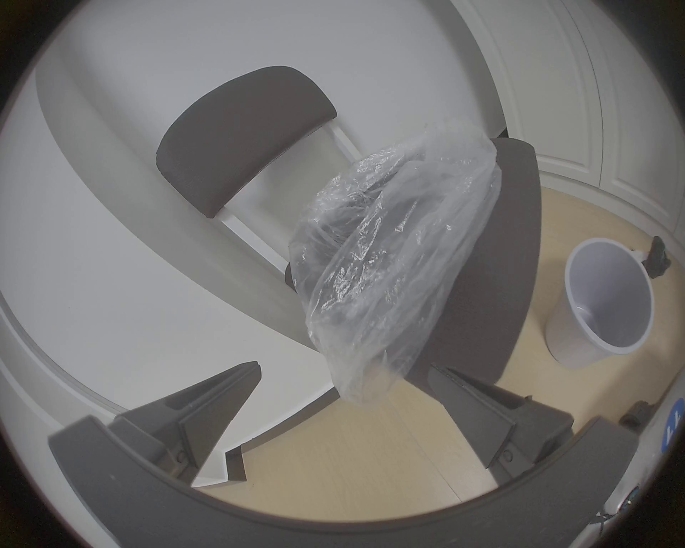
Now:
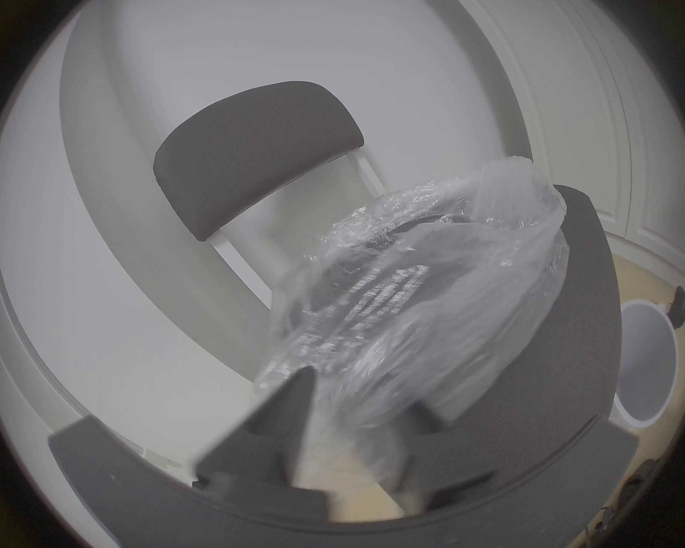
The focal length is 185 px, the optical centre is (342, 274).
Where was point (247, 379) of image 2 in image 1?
[265, 326]
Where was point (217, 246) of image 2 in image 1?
[225, 221]
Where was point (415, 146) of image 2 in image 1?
[387, 110]
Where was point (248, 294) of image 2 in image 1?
[252, 263]
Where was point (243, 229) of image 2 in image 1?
[239, 206]
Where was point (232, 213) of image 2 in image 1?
[234, 192]
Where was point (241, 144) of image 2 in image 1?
[231, 133]
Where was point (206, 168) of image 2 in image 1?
[206, 157]
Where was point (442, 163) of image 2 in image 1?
[415, 123]
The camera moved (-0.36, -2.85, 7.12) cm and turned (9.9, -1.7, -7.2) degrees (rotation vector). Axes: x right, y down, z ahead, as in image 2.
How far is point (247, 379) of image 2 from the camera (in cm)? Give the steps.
Same point in image 1: (265, 326)
Lens distortion: too large to triangulate
Depth ≈ 24.5 cm
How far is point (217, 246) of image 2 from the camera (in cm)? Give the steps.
Same point in image 1: (225, 221)
Lens distortion: too large to triangulate
Depth ≈ 25.8 cm
